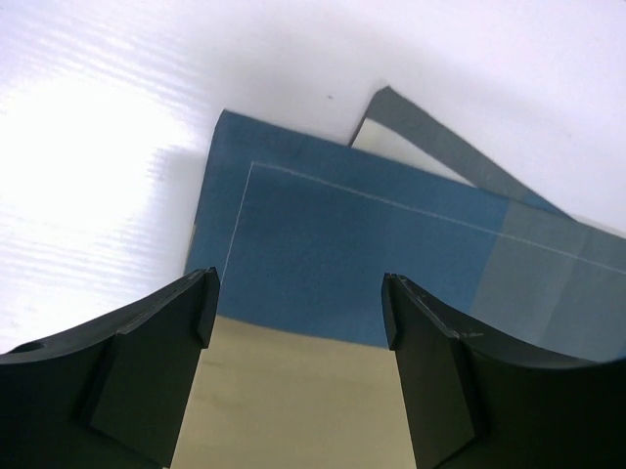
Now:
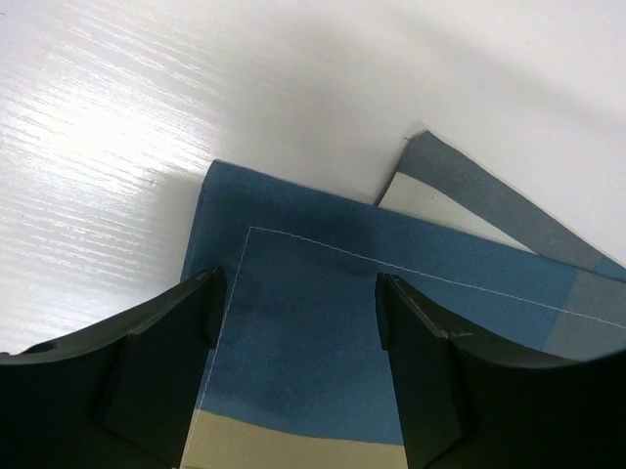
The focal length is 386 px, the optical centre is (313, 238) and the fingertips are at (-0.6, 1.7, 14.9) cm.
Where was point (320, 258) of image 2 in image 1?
[306, 189]
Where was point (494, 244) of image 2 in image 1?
[444, 180]
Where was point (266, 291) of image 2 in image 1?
[265, 215]
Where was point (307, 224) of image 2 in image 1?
[296, 160]
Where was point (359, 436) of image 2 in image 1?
[341, 335]
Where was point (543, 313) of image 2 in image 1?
[484, 236]
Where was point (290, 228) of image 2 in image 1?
[283, 162]
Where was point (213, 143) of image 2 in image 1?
[211, 114]
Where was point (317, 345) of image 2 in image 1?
[306, 259]
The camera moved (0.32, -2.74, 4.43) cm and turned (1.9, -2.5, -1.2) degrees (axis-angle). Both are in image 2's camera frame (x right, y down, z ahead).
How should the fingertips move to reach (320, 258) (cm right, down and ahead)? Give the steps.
Match in image 1: (306, 189)
Lens distortion: small
Corrected for the turn = (306, 189) rotated by (-1.9, 2.5, 1.2) degrees = (324, 202)
Disparity in y = 202 - 258 = -56 px
Pixels from centre = 202 - 238 = -36 px
Depth = (focal length · move down - pixels from centre · move ahead) / disparity = (386 · (-2.74) - (-36) · 4.43) / (-56) = (-1057.64 - (-159.48)) / (-56) = -898.16 / (-56) = 16.0 cm
Right of the camera = (x - centre x) · depth / focal length = (320 - 313) · 16.0 / 386 = 0.3 cm
Down from the camera = (y - centre y) · depth / focal length = (258 - 238) · 16.0 / 386 = 0.8 cm
From the fingertips = (right, down, depth) - fingertips = (0.3, 0.8, 16.0) - (-0.6, 1.7, 14.9) = (0.9, -0.9, 1.1) cm
Would closing now pinch that exact spot? maybe
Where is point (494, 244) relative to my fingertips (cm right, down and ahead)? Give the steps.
Match in image 1: (444, 180)
Lens distortion: small
Corrected for the turn = (444, 180) rotated by (-1.9, 2.5, 1.2) degrees = (464, 195)
Disparity in y = 195 - 244 = -49 px
Pixels from centre = 195 - 238 = -43 px
Depth = (focal length · move down - pixels from centre · move ahead) / disparity = (386 · (-2.74) - (-43) · 4.43) / (-49) = (-1057.64 - (-190.49)) / (-49) = -867.15 / (-49) = 17.7 cm
Right of the camera = (x - centre x) · depth / focal length = (494 - 313) · 17.7 / 386 = 8.3 cm
Down from the camera = (y - centre y) · depth / focal length = (244 - 238) · 17.7 / 386 = 0.3 cm
From the fingertips = (right, down, depth) - fingertips = (8.3, 0.3, 17.7) - (-0.6, 1.7, 14.9) = (8.9, -1.4, 2.8) cm
Would closing now pinch that exact spot? no
